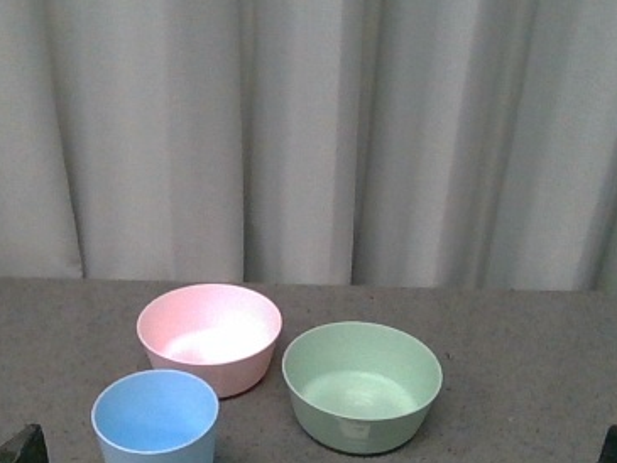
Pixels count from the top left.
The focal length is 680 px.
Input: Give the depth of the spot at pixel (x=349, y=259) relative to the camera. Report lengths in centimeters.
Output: approx. 71.6 cm
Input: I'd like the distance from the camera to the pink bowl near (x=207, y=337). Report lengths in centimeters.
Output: approx. 59.5 cm
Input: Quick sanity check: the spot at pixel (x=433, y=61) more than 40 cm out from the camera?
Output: yes
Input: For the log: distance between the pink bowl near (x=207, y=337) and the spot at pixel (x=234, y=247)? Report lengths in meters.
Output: approx. 0.131 m
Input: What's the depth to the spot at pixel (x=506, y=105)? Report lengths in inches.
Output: approx. 27.0 in
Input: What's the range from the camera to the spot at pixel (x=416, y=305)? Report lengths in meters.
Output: approx. 0.688 m
